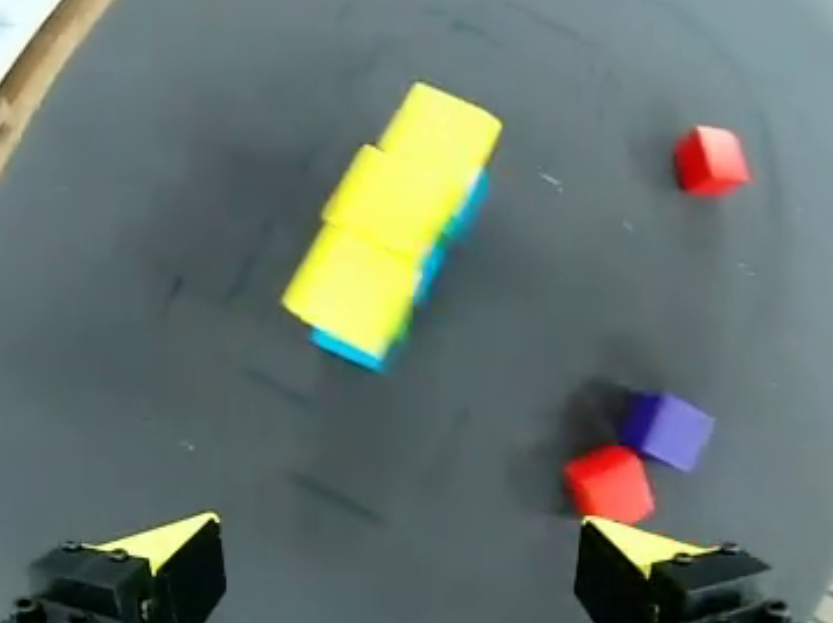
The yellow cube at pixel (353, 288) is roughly 3.6 cm across.
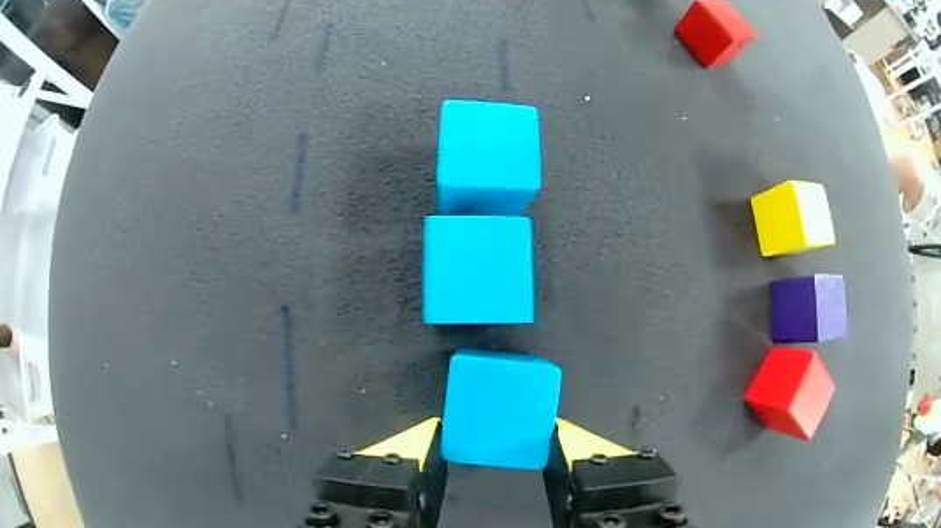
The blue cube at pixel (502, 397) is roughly 3.0 cm across.
